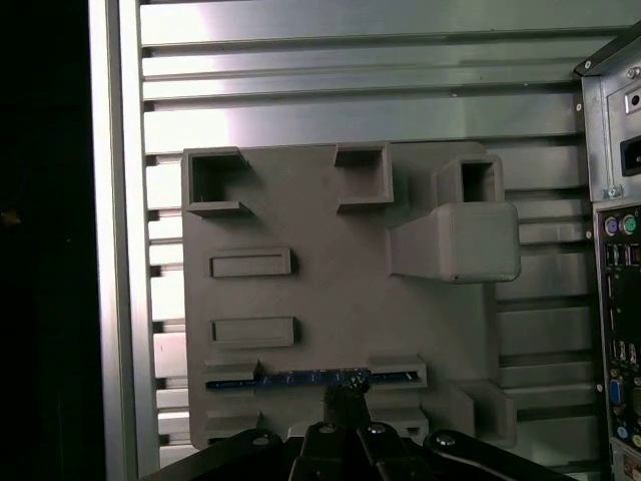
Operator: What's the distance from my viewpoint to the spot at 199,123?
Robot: Somewhere near 28.5 centimeters.
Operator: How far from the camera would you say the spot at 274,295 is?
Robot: Around 27.5 centimeters.
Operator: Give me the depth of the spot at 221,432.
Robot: 24.9 centimeters.
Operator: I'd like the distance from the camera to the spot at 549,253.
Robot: Depth: 29.0 centimeters.
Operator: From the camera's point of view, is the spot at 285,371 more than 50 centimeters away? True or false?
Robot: False
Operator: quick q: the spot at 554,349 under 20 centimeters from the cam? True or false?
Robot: False
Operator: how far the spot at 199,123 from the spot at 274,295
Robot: Estimated: 13.4 centimeters.
